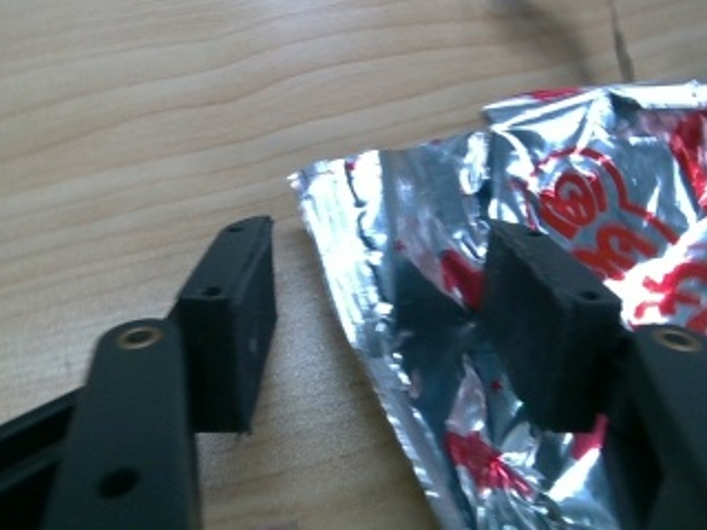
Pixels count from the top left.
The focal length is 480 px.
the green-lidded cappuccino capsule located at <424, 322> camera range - No green-lidded cappuccino capsule in this image.
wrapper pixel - <588, 221>
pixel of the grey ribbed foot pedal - Grey ribbed foot pedal not found.
